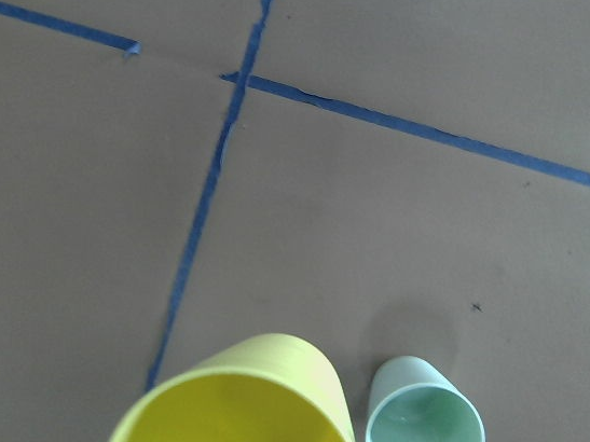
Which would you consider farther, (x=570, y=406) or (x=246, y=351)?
(x=570, y=406)

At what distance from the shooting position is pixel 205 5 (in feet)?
1.312

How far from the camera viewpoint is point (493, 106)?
389 millimetres

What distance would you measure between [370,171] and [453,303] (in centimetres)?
12.6

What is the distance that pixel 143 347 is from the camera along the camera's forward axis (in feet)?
1.386

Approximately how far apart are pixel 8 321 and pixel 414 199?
355mm

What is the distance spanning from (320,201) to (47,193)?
22.7 centimetres

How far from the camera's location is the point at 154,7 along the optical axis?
0.403 m

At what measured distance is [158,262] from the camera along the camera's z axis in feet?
1.368

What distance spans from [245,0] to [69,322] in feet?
0.996

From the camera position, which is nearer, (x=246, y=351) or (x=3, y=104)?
(x=246, y=351)

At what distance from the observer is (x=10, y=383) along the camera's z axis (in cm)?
43.3

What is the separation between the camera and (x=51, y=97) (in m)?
0.414

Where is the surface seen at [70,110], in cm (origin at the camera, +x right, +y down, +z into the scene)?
(-18.5, -9.1, 41.3)

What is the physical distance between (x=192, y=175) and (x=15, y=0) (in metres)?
0.206

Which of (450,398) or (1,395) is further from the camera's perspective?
(1,395)

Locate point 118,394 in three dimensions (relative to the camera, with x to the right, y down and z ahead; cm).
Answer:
(-14.8, 14.5, 42.7)

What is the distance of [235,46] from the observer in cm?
40.0

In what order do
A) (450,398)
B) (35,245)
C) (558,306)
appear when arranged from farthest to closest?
(35,245) > (558,306) > (450,398)

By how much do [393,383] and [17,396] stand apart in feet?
1.042

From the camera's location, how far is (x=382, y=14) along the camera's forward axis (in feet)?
1.281

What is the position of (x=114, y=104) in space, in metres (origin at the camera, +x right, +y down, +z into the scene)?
(-0.148, -0.096, 0.410)

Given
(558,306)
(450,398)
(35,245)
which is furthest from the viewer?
(35,245)
